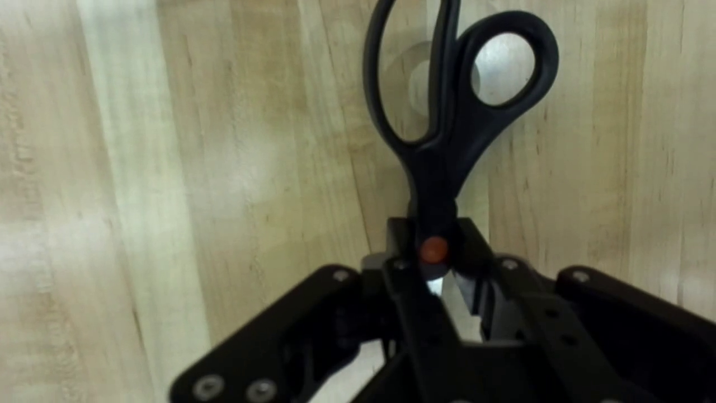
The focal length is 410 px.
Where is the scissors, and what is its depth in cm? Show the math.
Position in the image: (468, 122)
Opposite edges: (424, 262), (465, 31)
Span in the image = sqrt((465 - 424)**2 + (262 - 31)**2) = 235 px
True span ~ 8.5 cm
Depth = focal length * true span / span in the image = 410 * 8.5 / 235 = 14.8 cm
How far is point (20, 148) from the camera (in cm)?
15.6
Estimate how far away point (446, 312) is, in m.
0.096
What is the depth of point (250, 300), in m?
0.181
